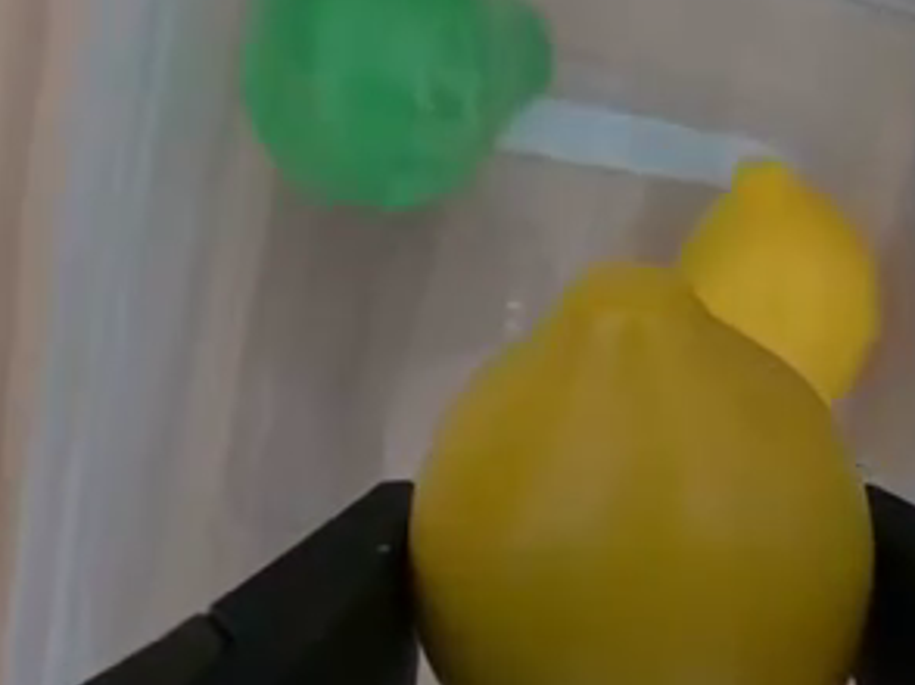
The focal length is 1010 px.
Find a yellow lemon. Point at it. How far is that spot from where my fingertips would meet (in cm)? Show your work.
Where the fingertips would meet: pixel (632, 540), depth ≈ 11.0 cm
Yellow lemon: pixel (776, 266), depth ≈ 19.6 cm
Forward = object depth − fingertip depth = 19.6 − 11.0 = 8.6 cm
Right of the fingertips ≈ 3.6 cm
Down from the fingertips ≈ -3.8 cm
Straight-line distance = √(forward² + right² + down²) = √(8.6² + 3.6² + (-3.8)²) = 10.1 cm
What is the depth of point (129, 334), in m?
0.21
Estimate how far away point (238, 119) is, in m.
0.21
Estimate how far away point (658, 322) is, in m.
0.09
